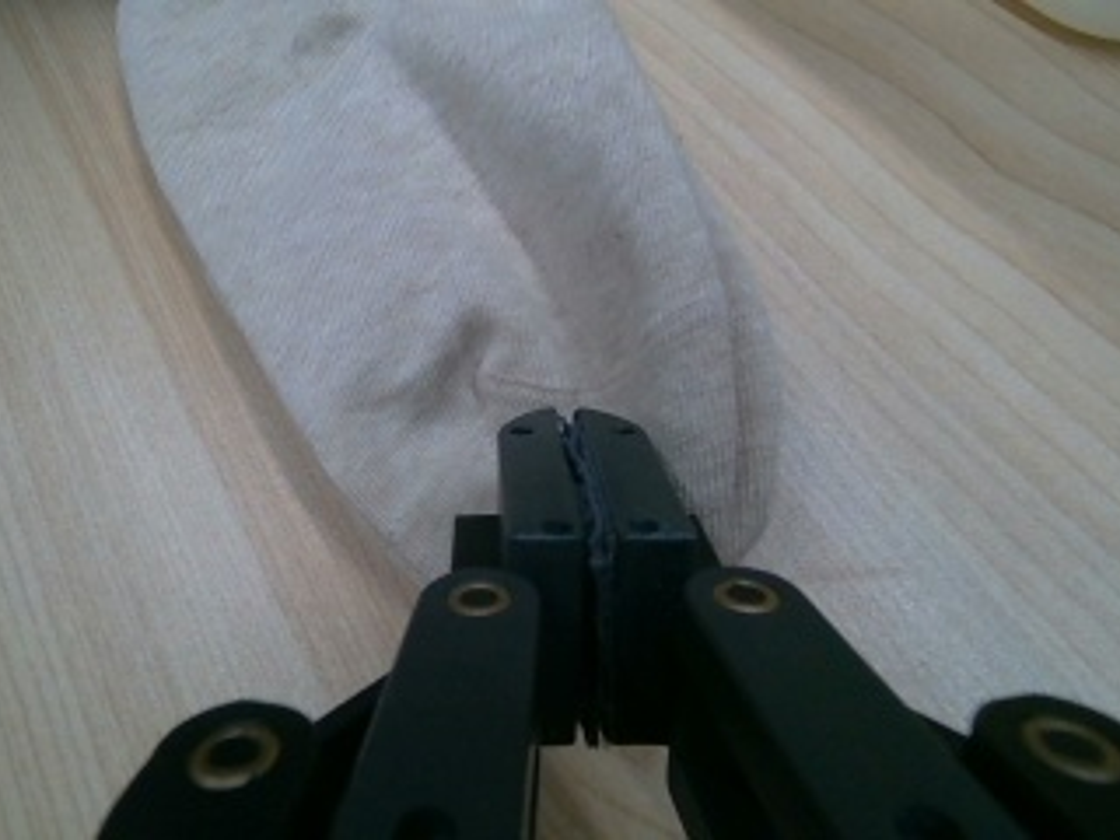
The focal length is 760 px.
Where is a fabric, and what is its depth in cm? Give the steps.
Location: (439, 201)
Edge pixels: (266, 369), (678, 145)
Size in pixels = sqrt((678 - 266)^2 + (369 - 145)^2) = 469 px
Real size: about 7.0 cm
Distance from the camera = focal length * real size / size in pixels = 760 * 7.0 / 469 = 11.3 cm
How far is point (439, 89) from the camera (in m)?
0.13
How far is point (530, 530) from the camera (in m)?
0.07
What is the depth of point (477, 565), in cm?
7.8
